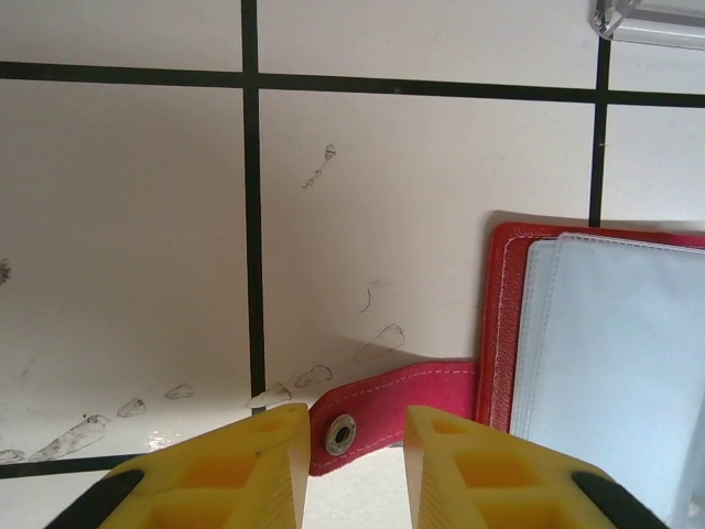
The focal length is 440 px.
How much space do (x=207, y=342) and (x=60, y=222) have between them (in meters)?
0.047

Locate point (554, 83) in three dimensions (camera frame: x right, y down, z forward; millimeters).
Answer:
(58, -52, 123)

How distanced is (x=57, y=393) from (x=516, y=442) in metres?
0.111

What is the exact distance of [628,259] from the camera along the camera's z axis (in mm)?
126

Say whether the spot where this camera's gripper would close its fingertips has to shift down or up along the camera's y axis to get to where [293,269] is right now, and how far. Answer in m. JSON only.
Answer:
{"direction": "up", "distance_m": 0.034}

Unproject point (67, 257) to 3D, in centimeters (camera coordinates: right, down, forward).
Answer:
(-7.1, -0.2, 10.9)

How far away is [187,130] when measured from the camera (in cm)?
11.0

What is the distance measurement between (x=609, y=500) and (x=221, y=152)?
0.346 feet

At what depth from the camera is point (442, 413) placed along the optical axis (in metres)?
0.084

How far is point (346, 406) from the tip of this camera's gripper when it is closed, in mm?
25

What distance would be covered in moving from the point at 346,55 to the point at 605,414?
127mm

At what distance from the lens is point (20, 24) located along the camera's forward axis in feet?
0.334

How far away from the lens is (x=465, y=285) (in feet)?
0.411

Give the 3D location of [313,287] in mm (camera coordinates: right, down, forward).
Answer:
(-10, 5, 119)

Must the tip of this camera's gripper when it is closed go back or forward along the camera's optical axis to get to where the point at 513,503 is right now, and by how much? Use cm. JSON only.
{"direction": "back", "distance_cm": 3.7}

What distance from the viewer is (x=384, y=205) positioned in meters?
0.119

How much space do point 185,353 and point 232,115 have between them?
2.50 inches

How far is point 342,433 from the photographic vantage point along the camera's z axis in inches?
4.76

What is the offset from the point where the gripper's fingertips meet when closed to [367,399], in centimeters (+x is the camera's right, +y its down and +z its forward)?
(0.3, 0.2, 2.6)

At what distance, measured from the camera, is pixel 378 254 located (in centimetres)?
12.1

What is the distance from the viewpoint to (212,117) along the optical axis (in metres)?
0.110

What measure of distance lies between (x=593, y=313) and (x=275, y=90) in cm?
10.8
